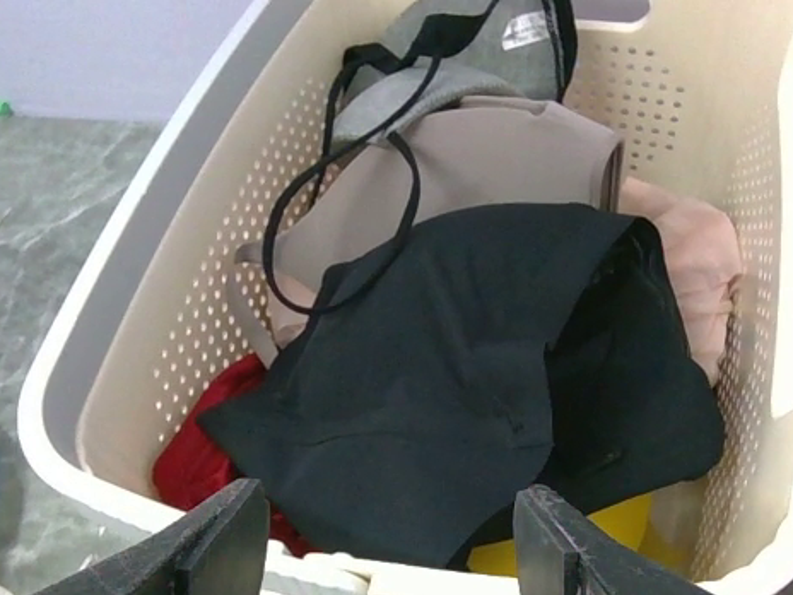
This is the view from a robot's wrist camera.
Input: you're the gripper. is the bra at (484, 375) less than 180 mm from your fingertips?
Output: yes
